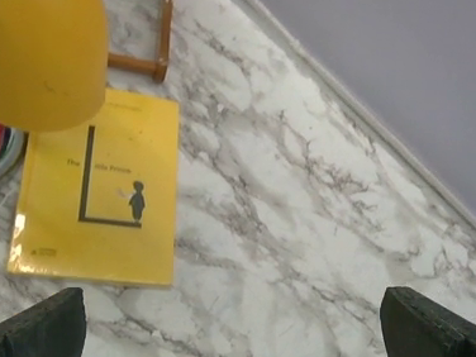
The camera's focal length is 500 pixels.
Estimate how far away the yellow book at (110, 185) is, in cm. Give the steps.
Physical span ≈ 14.6 cm
Edge pixels: (23, 177), (174, 191)
Span in pixels = √((174 - 23)² + (191 - 177)²) = 152 px
Depth = focal length · physical span / span in pixels = 500 · 14.6 / 152 = 48.0 cm
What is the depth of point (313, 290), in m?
0.556
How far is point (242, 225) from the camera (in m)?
0.554
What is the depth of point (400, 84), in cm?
64.6
